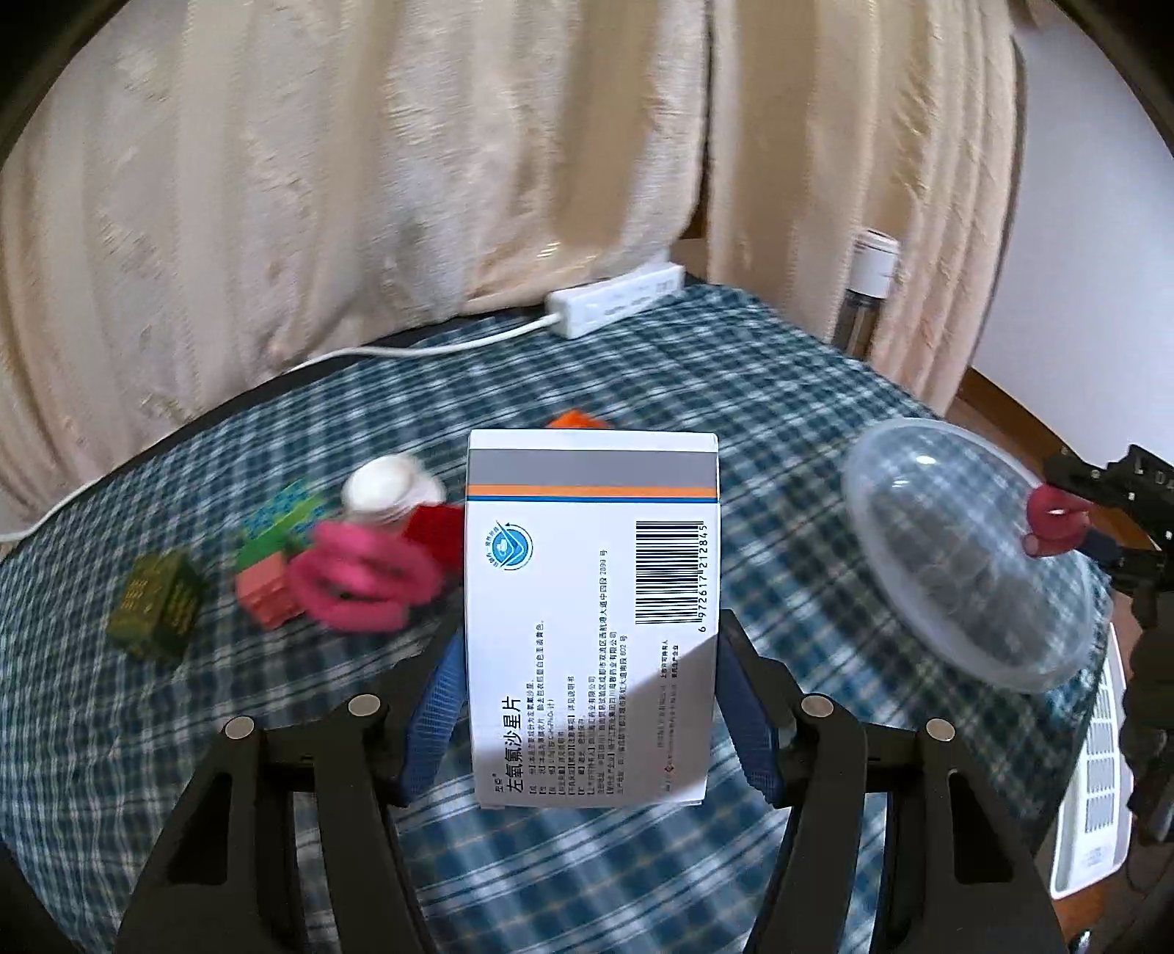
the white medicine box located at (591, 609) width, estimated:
6.1 cm.
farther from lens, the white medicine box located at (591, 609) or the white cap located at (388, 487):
The white cap.
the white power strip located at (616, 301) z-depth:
43.8 cm.
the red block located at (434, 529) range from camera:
22.6 cm.
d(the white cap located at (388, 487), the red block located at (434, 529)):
5.0 cm.
